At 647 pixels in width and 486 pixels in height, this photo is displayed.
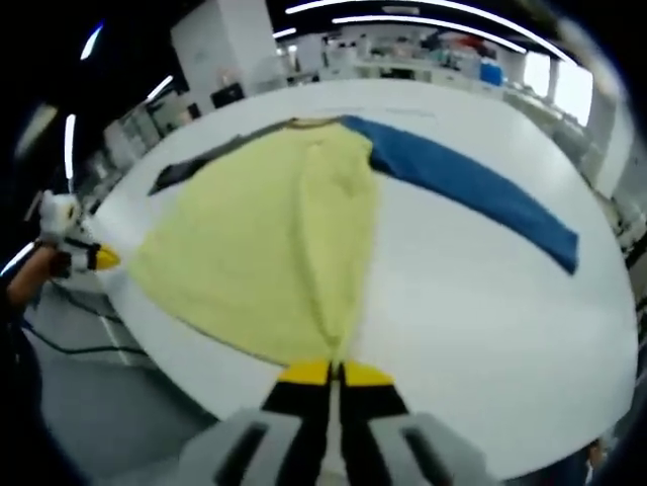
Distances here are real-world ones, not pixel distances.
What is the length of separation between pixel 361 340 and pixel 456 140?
0.353 meters

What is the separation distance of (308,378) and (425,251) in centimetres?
13.3

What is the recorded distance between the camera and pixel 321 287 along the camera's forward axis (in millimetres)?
146

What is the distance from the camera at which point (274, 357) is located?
0.134 metres

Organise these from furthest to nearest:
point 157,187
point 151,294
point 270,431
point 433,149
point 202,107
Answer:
1. point 202,107
2. point 157,187
3. point 433,149
4. point 151,294
5. point 270,431

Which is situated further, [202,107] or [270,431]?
[202,107]

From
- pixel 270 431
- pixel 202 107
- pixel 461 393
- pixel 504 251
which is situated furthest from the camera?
pixel 202 107

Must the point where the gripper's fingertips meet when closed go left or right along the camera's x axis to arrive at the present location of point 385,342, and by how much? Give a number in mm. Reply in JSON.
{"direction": "right", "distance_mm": 25}

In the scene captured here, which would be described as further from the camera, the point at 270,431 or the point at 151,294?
the point at 151,294

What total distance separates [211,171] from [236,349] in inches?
13.13

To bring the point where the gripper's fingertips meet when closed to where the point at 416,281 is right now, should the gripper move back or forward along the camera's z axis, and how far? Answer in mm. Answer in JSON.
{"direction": "forward", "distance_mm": 24}

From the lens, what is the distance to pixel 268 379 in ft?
0.423

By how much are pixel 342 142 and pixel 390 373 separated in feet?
0.968

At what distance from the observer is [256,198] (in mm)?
240

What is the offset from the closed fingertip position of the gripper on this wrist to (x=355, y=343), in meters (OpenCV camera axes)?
(0.005, -0.003, 0.005)

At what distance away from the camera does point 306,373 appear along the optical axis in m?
0.094

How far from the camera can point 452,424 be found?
0.090 metres

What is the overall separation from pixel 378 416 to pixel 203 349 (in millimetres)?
151

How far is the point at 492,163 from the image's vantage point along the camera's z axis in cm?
22.5

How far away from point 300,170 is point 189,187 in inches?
9.32

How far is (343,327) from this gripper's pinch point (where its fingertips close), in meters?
0.015

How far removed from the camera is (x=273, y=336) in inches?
5.50

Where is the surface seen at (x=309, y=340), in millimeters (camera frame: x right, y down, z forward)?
(-13, 50, 131)

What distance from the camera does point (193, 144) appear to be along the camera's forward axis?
556 millimetres

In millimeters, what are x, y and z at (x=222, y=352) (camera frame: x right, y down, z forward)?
(-86, 71, 144)

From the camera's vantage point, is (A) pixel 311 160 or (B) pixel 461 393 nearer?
(B) pixel 461 393

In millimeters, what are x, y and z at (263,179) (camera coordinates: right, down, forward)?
(-91, -113, 262)
